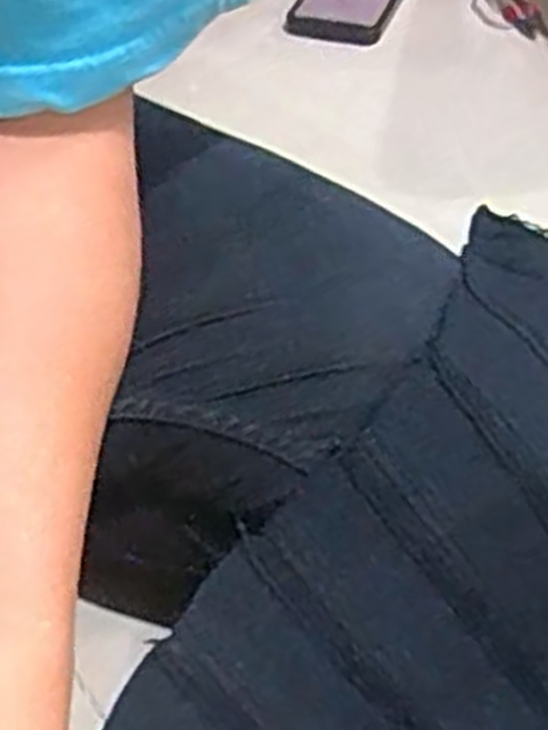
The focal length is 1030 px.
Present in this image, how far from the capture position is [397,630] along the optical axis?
0.398 m

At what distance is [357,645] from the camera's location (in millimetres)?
393

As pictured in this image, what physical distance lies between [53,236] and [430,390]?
14.3cm

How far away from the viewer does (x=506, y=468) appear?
38.3 cm

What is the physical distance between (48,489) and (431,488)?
13.8 centimetres

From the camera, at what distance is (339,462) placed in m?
0.368

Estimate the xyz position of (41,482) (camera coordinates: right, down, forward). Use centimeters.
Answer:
(-7.2, 3.6, 32.1)

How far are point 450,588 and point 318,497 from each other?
6.8 centimetres

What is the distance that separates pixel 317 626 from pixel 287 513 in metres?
0.047

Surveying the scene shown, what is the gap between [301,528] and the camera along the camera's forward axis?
14.72 inches

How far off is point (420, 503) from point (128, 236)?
14.2cm

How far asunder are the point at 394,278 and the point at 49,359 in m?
0.145

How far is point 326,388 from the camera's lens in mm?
374

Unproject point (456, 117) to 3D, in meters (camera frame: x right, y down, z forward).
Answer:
(0.202, -0.275, 1.139)

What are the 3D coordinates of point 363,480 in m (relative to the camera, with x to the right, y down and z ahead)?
(0.032, 0.041, 0.372)

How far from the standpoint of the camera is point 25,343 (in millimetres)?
324

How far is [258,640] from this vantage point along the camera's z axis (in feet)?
1.250

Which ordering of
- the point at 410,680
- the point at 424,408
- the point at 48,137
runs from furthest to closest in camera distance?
1. the point at 410,680
2. the point at 424,408
3. the point at 48,137

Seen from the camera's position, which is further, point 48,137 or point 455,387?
point 455,387

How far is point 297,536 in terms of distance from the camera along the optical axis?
14.74 inches

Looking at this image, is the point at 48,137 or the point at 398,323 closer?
the point at 48,137

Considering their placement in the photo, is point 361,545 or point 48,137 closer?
point 48,137

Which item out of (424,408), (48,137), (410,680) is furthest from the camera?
(410,680)
